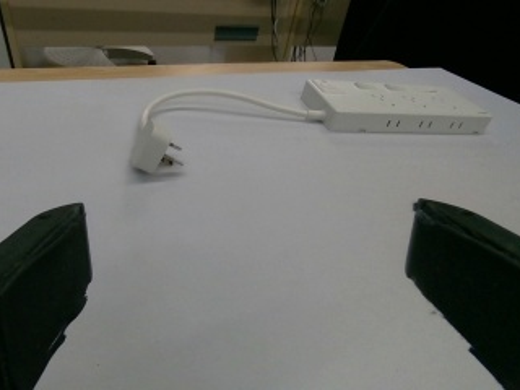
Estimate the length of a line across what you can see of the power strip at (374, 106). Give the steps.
Physical size ≈ 22.2 cm
Edge pixels: (306, 104), (484, 111)
Size in pixels = √((484 - 306)² + (111 - 104)²) = 178 px
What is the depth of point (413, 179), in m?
0.332
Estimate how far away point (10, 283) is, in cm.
6.0
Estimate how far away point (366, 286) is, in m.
0.223
